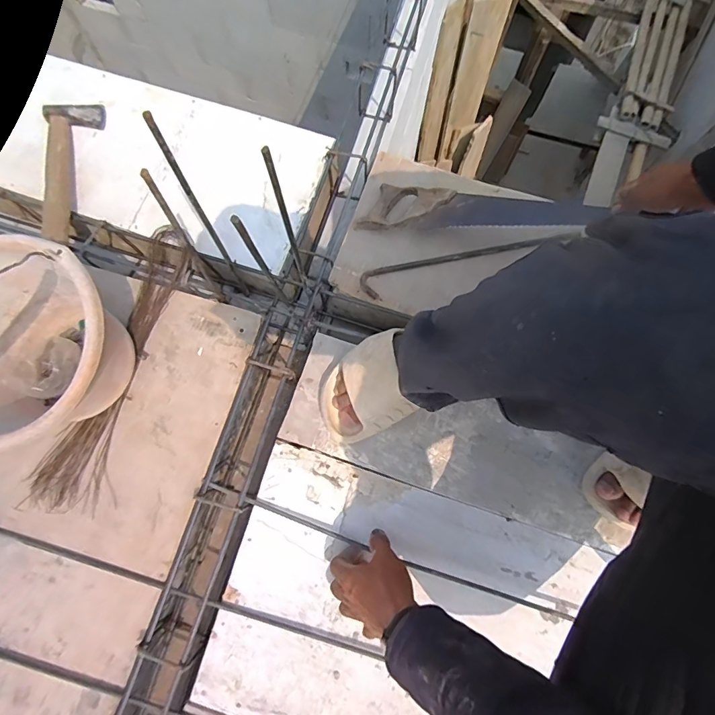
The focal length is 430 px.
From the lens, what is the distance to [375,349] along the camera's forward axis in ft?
1.947

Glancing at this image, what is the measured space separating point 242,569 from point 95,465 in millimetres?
258

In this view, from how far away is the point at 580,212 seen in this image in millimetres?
613

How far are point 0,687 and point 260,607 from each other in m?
0.332

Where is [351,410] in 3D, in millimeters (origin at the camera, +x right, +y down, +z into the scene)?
(-9, 75, 610)

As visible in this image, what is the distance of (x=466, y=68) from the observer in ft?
5.222

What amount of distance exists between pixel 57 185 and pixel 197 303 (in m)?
0.313

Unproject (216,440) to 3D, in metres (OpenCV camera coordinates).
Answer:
(-0.205, 0.121, 0.627)

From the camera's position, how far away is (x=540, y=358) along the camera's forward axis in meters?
0.206

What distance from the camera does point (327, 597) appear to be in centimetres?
58.8

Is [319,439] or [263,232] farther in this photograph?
[263,232]

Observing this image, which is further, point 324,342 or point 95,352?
point 324,342

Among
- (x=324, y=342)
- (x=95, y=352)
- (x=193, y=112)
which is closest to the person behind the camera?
(x=95, y=352)

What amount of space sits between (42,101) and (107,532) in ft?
2.458

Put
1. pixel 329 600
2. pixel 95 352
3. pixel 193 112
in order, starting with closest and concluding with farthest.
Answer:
pixel 95 352 → pixel 329 600 → pixel 193 112

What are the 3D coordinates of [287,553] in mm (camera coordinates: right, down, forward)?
(-98, 273, 598)

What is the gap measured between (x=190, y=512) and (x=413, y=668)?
364 millimetres

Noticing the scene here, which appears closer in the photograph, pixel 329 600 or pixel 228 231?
pixel 329 600

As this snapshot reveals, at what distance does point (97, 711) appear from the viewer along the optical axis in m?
0.533

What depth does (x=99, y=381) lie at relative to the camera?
587 millimetres

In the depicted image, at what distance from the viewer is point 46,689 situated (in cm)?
54.0

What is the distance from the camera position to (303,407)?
0.647 meters

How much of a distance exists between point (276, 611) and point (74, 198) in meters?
0.731
